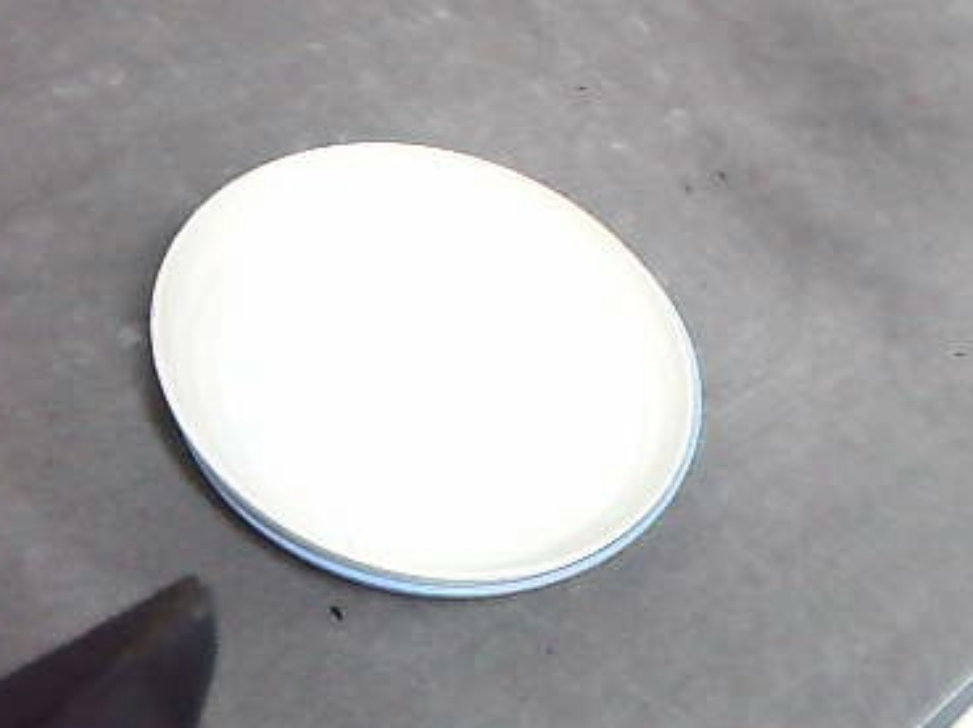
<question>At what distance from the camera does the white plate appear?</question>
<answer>0.475 m.</answer>
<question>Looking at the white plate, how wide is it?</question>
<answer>0.213 m.</answer>
